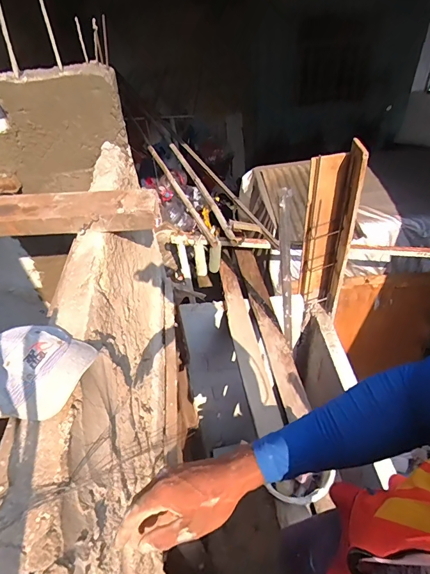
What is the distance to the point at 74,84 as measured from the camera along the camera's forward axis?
3.959 ft

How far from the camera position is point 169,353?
1.48m

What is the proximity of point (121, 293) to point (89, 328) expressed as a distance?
29.8cm

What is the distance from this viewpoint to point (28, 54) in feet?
4.63

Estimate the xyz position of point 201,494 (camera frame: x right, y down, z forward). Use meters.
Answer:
(-0.014, 0.225, 0.396)

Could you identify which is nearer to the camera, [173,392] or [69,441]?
[69,441]

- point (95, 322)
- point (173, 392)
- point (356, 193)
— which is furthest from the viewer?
point (356, 193)

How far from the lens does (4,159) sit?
1.36m

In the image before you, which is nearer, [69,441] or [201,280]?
[69,441]

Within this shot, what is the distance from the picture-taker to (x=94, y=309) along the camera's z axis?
82.2 centimetres

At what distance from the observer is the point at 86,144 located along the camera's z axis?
4.565 ft

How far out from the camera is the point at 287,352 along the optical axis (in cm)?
177.2

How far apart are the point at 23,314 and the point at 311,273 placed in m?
1.57

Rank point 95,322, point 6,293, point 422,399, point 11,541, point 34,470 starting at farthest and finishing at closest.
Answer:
1. point 6,293
2. point 95,322
3. point 34,470
4. point 11,541
5. point 422,399

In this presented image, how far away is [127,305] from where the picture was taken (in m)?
1.08

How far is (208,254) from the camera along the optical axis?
2.22 metres

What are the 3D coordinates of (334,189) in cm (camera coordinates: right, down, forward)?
(52.9, -43.3, 161.7)

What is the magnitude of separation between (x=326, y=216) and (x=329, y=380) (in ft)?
3.42

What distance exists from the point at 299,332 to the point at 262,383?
27.20 inches

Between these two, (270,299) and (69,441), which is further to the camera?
(270,299)

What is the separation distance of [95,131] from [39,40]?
39.0 centimetres

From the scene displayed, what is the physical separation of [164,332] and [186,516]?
3.834ft

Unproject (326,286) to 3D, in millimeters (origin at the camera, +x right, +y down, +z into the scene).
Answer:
(624, -5, 2037)
